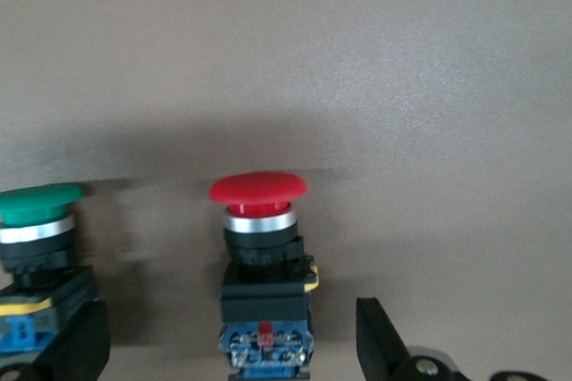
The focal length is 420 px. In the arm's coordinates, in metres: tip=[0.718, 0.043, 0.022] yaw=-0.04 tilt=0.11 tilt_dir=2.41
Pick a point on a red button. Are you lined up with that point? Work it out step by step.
Red button: pixel (255, 194)
Where the gripper would land: (234, 302)
Gap right in the picture ≈ 0.009 m
Gap up in the picture ≈ 0.042 m
Picture right, in the arm's axes = (cos(yaw), sin(yaw)) = (cos(-0.04), sin(-0.04)) = (0.999, -0.040)
Picture up, in the arm's axes = (-sin(yaw), cos(yaw)) = (0.040, 0.999)
Move = gap right × picture right + gap up × picture up = 0.009 × (0.999, -0.040) + 0.042 × (0.040, 0.999) = (0.011, 0.042) m
New position = tip + move = (0.718, 0.043) + (0.011, 0.042) = (0.729, 0.085) m
Length of the move = √(0.011² + 0.042²) = 0.043 m
Lined up (within 0.02 m)? 0.043 ≥ 0.02, so no
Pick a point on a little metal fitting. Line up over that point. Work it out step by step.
Little metal fitting: pixel (35, 233)
Where the gripper would land: (234, 302)
Gap right in the picture ≈ -0.085 m
Gap up in the picture ≈ 0.027 m
Picture right, in the arm's axes = (cos(yaw), sin(yaw)) = (cos(-0.04), sin(-0.04)) = (0.999, -0.040)
Picture up, in the arm's axes = (-sin(yaw), cos(yaw)) = (0.040, 0.999)
Move = gap right × picture right + gap up × picture up = -0.085 × (0.999, -0.040) + 0.027 × (0.040, 0.999) = (-0.084, 0.030) m
New position = tip + move = (0.718, 0.043) + (-0.084, 0.030) = (0.634, 0.073) m
Length of the move = √((-0.084)² + 0.030²) = 0.089 m
Already lined up (within 0.02 m)? 0.089 ≥ 0.02, so no
